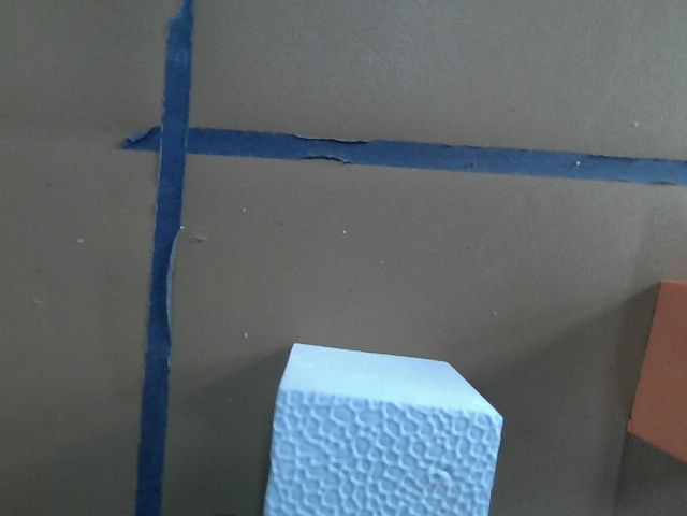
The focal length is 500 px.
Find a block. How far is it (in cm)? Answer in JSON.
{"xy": [380, 434], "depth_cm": 12.7}
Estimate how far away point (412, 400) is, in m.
0.13
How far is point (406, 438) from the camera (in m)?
0.13
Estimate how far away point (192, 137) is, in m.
0.19
